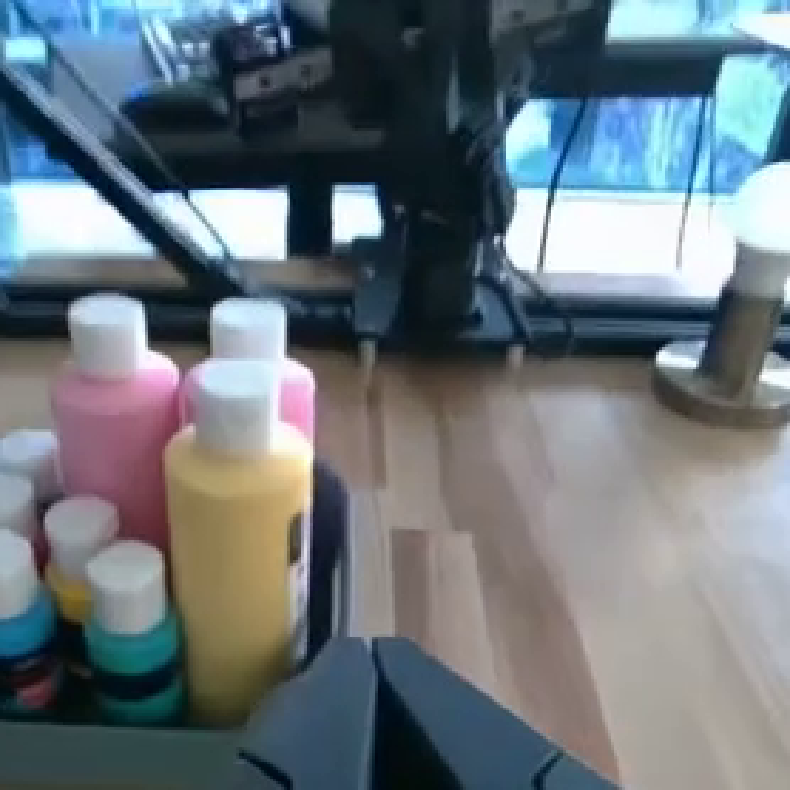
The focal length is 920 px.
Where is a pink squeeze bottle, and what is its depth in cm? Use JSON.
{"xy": [117, 379], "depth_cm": 33.8}
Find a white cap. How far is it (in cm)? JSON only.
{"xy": [129, 566], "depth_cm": 31.9}
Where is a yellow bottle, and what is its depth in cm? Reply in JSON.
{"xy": [237, 456], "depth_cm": 29.4}
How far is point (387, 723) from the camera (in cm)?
8.7
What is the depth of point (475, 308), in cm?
67.2
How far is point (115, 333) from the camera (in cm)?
32.8
